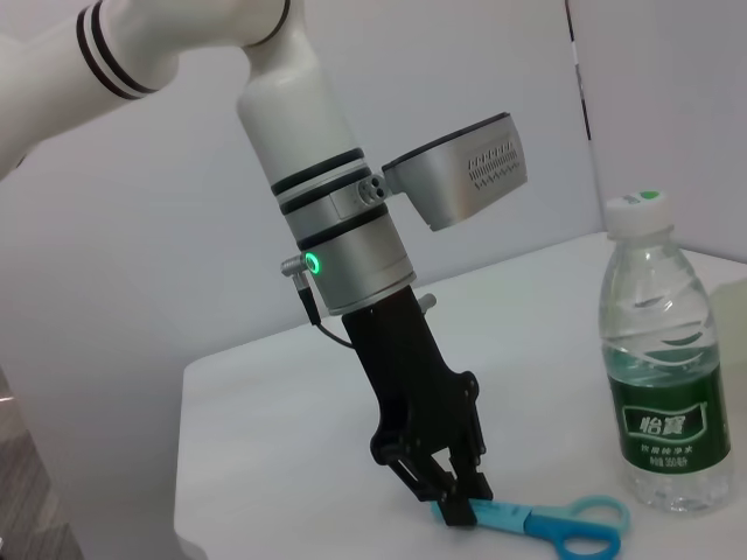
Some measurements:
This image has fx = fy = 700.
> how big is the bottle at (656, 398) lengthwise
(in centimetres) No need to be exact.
About 18 cm.
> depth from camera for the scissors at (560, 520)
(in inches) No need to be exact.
Roughly 16 in from the viewpoint.
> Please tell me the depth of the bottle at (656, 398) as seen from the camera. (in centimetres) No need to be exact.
Depth: 39 cm.
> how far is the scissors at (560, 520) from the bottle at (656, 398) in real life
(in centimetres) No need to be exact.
About 9 cm.
